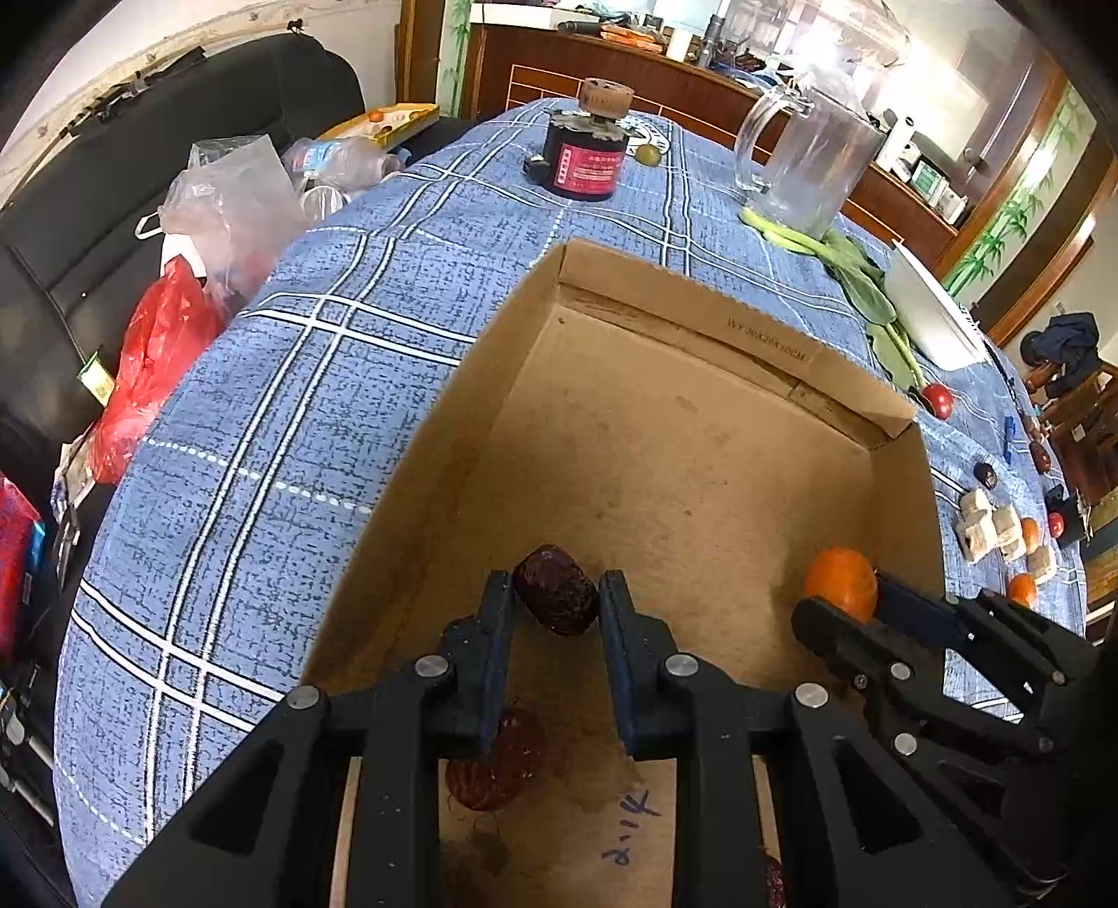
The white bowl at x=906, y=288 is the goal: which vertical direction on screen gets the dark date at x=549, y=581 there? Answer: up
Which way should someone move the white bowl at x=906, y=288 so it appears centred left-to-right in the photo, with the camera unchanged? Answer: left
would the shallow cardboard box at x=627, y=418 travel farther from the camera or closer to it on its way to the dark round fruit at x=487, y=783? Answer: closer
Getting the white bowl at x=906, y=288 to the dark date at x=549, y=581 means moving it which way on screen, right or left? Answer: left
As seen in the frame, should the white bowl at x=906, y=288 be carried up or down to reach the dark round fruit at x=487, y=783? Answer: down
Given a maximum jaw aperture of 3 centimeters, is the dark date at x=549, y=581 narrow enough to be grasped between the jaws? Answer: yes
